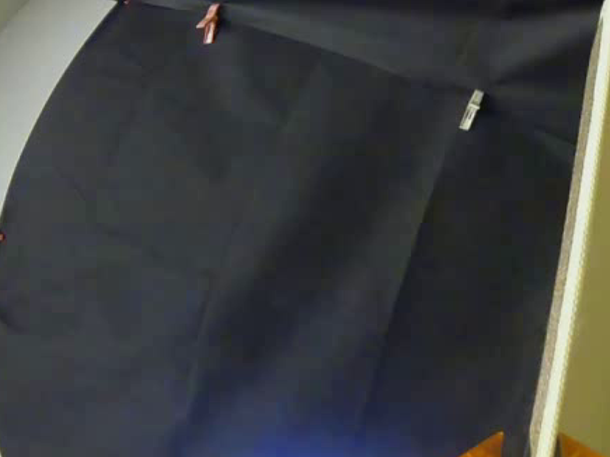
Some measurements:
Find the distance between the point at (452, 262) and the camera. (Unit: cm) 94 cm
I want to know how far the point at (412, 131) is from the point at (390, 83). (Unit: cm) 15 cm
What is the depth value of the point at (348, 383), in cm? 91 cm
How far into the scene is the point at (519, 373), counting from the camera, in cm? 88 cm
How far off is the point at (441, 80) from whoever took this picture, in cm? 103 cm
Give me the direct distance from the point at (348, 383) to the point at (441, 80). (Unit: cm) 81 cm
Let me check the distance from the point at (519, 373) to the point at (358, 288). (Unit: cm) 41 cm
